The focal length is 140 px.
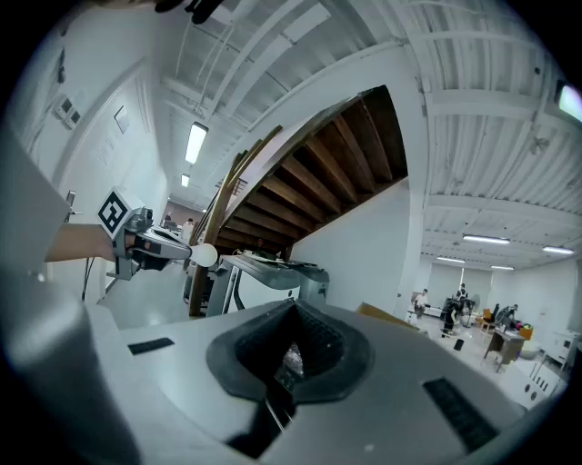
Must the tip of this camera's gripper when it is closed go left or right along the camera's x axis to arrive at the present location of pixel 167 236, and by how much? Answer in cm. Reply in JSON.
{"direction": "left", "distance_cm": 26.4}

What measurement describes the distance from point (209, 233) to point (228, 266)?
0.850 metres

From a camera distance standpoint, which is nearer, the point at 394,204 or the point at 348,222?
the point at 394,204

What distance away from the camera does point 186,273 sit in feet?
5.861

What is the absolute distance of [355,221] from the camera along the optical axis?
179.7 centimetres

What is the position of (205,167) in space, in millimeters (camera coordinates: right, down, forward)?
(-2123, -1557, 2759)

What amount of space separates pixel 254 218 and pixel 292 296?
1114 mm

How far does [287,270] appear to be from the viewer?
1034mm

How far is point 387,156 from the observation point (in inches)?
51.47

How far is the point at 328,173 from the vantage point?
134.6 cm

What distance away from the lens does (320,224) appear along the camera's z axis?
2.134 m

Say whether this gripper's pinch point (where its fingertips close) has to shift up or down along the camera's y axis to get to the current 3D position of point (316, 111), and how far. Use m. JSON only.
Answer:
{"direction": "up", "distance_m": 1.064}

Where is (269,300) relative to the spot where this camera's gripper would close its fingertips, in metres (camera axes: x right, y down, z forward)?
(-0.157, 0.397, 0.749)

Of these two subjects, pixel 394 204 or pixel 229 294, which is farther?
pixel 394 204

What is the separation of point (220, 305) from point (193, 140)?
6.699 feet

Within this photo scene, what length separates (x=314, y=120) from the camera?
90.4 centimetres

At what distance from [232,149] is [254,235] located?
149.0 cm

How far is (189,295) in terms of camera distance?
1557 mm

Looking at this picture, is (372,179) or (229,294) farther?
(372,179)

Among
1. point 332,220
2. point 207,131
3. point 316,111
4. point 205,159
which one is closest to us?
point 316,111

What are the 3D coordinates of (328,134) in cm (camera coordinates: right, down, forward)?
(29.4, -83.7, 100.9)

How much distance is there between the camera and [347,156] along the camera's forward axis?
119.6 centimetres

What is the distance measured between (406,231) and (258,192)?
5.860 ft

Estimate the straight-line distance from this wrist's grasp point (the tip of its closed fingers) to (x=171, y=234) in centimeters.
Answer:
30.0

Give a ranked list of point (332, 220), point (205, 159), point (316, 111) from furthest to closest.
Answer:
point (205, 159), point (332, 220), point (316, 111)

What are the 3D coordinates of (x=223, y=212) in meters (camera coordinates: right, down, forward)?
(-0.937, -0.262, 1.687)

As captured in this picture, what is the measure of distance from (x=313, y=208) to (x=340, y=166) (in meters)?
0.656
